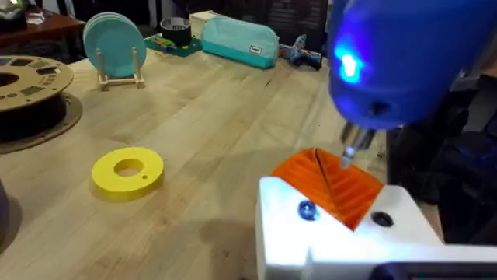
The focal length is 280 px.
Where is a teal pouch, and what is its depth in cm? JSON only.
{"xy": [238, 40], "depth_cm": 76.8}
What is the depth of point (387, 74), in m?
0.08
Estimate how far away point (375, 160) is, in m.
0.48
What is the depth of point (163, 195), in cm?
36.6
